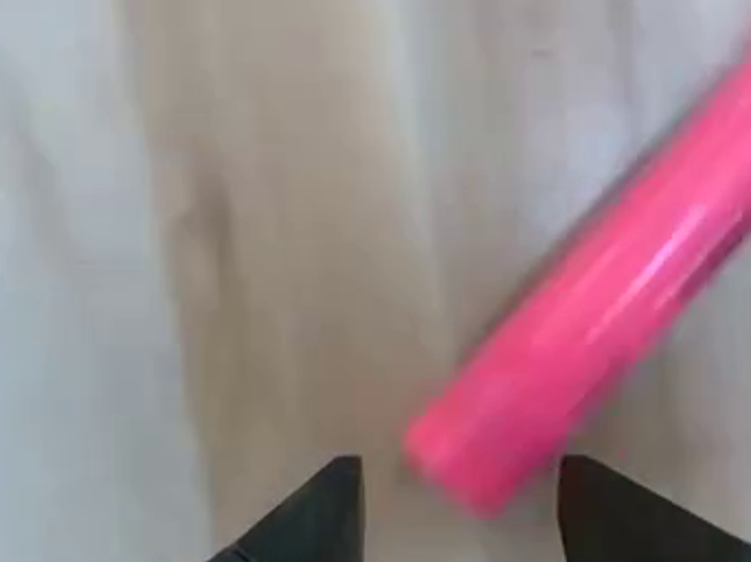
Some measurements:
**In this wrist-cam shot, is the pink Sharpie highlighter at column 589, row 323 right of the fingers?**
Yep

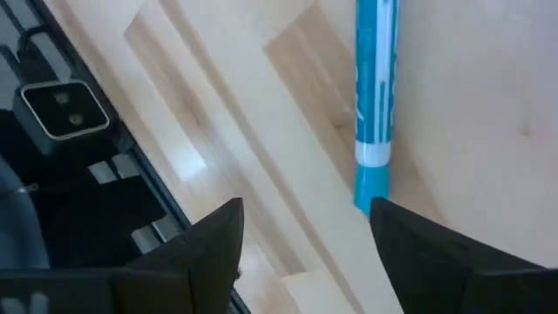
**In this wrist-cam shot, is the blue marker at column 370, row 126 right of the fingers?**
Yep

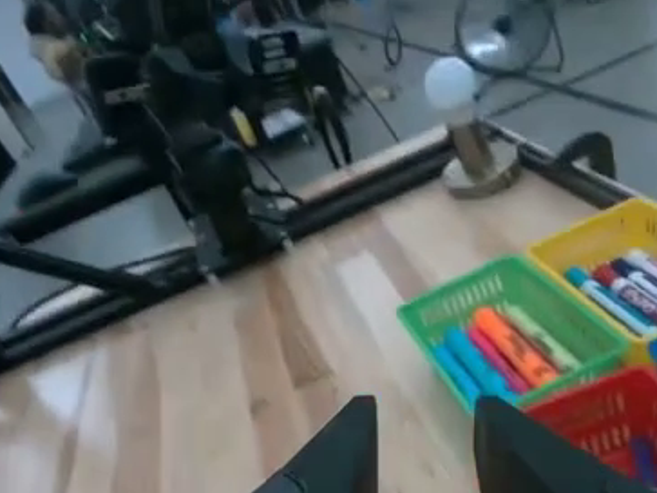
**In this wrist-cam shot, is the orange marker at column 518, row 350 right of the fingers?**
Yep

